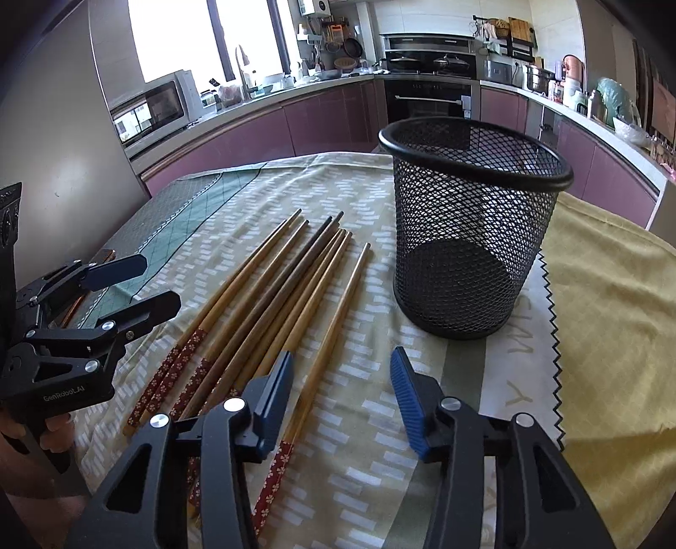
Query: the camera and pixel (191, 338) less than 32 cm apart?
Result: Yes
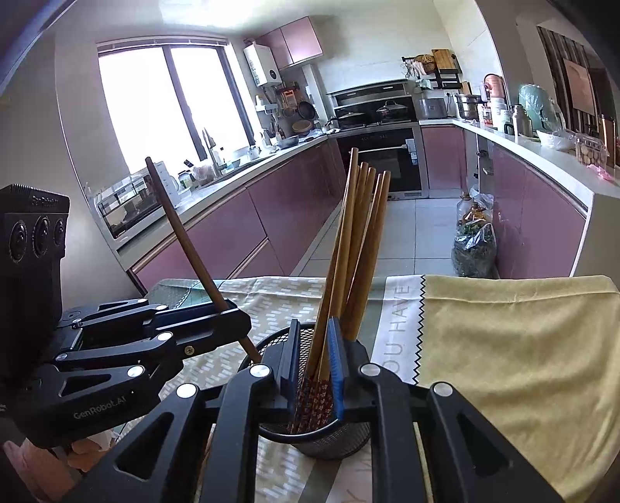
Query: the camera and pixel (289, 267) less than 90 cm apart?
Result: No
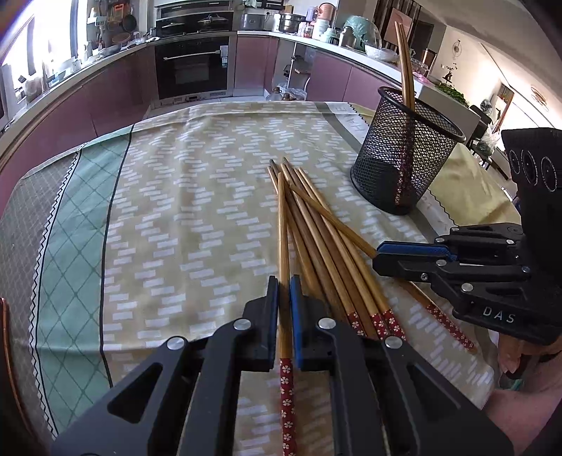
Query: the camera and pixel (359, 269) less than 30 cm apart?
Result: Yes
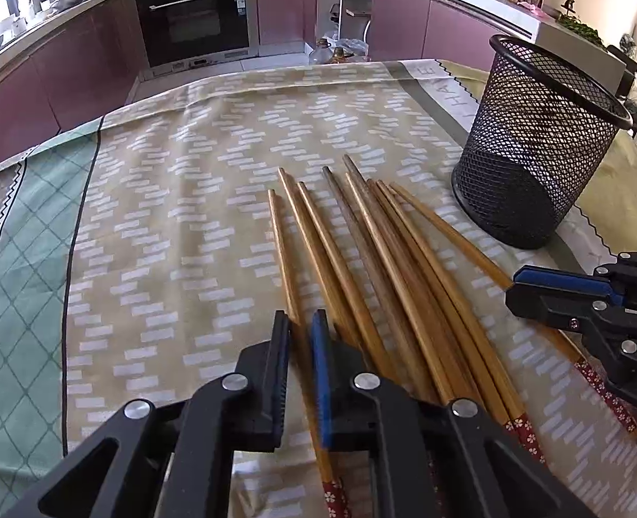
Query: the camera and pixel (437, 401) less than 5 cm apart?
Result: No
